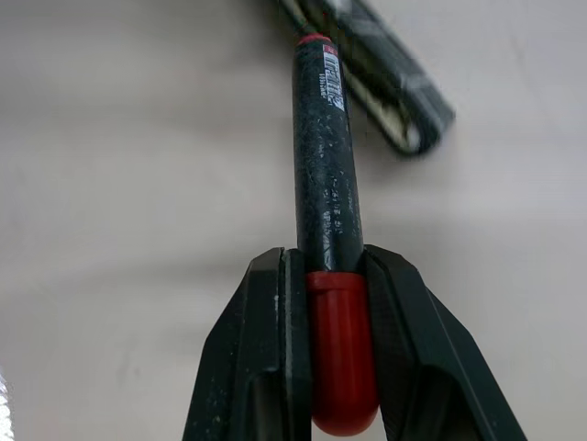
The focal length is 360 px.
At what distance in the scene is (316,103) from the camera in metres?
0.106

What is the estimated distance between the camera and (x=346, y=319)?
7.4cm

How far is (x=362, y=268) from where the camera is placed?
0.278 ft

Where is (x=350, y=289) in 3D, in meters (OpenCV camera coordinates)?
(0.013, 0.015, 0.078)

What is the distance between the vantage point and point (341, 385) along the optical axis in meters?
0.070

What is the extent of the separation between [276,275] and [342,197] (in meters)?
0.030

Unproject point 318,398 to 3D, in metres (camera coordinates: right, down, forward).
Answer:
(0.006, 0.035, 0.071)

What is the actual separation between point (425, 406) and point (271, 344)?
0.093ft

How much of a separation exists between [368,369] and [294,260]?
27 mm

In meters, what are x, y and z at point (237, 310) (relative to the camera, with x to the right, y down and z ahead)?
(-0.010, 0.018, 0.070)

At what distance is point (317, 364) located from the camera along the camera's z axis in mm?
72

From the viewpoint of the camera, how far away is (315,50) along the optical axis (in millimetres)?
116

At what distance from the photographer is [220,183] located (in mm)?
185

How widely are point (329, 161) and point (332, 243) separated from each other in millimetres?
24

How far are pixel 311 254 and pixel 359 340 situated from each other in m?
0.023

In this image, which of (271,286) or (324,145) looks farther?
(324,145)

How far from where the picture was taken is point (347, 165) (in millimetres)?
100

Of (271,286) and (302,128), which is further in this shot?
(302,128)

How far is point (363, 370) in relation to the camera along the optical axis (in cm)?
7.1

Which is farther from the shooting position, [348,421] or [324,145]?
[324,145]

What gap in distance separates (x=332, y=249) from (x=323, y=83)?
0.054 m
